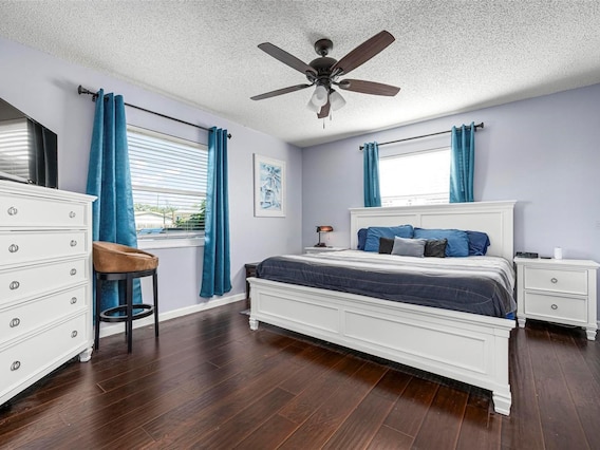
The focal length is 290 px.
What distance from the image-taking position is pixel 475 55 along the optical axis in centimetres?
257

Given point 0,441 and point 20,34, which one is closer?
point 0,441

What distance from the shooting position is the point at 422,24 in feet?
7.12

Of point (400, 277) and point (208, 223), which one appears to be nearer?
point (400, 277)

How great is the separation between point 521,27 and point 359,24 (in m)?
1.25

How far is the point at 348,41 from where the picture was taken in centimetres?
233

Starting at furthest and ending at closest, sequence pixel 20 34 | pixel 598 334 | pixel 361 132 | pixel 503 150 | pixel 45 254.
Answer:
pixel 361 132 > pixel 503 150 > pixel 598 334 > pixel 20 34 > pixel 45 254

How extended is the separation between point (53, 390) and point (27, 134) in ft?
5.86

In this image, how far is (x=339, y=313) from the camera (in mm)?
2435

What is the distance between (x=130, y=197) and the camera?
291cm

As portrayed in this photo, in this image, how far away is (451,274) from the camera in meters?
2.04

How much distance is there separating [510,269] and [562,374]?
121cm

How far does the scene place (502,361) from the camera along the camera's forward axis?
5.59ft

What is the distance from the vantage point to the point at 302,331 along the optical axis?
267 centimetres

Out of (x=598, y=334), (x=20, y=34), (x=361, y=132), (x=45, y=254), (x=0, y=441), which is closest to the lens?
(x=0, y=441)

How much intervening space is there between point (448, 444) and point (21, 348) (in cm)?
244

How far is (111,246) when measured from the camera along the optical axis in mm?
2598

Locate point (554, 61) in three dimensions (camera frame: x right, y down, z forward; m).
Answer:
(2.35, -1.51, 2.67)

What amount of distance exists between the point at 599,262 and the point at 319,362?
3.18m

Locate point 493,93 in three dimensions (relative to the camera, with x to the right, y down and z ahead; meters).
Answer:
(2.23, -1.52, 3.32)

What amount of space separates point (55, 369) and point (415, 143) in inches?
185

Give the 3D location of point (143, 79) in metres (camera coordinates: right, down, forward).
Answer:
(-1.64, -1.52, 2.96)

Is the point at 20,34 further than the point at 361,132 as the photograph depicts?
No
